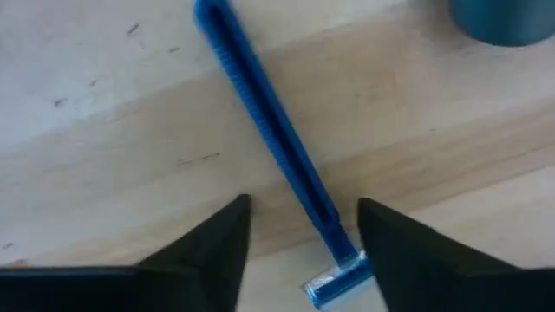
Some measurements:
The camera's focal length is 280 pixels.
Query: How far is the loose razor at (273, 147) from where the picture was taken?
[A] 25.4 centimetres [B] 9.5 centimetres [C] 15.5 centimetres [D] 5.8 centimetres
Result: B
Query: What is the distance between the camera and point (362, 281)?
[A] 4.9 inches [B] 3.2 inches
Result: A
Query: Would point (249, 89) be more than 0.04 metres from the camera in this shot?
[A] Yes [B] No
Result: A
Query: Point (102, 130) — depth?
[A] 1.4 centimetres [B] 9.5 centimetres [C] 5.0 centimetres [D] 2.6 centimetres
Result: B
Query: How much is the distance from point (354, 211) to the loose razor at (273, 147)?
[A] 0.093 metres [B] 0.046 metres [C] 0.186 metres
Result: B
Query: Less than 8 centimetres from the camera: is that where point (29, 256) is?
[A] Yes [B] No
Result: B
